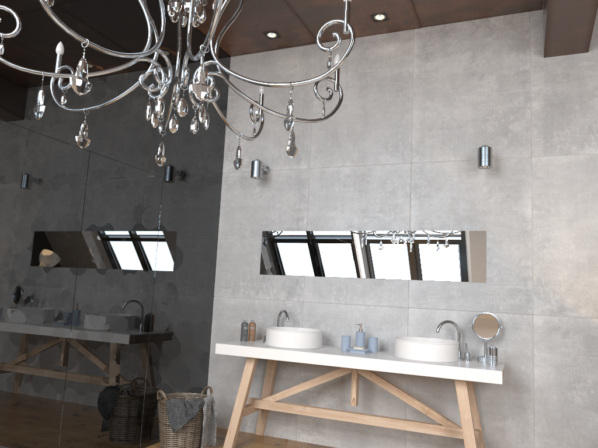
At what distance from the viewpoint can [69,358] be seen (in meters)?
3.14

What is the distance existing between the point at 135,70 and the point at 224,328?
88.1 inches

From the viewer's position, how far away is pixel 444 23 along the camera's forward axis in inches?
163

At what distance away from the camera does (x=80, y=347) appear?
3217 millimetres

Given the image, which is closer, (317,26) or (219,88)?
(317,26)

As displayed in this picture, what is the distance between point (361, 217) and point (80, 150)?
2138 millimetres

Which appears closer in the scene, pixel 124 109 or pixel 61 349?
pixel 61 349

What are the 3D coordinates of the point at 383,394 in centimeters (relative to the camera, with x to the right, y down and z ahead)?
(64, 129, 392)

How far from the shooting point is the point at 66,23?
3138mm

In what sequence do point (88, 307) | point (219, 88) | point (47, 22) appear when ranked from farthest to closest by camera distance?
point (219, 88) → point (88, 307) → point (47, 22)

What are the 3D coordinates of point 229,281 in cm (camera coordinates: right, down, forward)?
(-62, 51, 458)

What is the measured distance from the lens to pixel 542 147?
3732 mm

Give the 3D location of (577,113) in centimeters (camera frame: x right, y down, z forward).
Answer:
(198, -79, 368)

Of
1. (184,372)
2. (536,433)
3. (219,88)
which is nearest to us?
(536,433)

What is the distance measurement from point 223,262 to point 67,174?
1785 millimetres

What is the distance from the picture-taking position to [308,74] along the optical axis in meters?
4.56

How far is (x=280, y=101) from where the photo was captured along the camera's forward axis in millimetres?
4638

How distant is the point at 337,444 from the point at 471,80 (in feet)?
9.85

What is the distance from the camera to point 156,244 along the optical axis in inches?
153

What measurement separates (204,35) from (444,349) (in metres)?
3.24

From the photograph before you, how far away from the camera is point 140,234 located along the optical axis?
3736mm

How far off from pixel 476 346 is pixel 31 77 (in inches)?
132

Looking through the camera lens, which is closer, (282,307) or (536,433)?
(536,433)
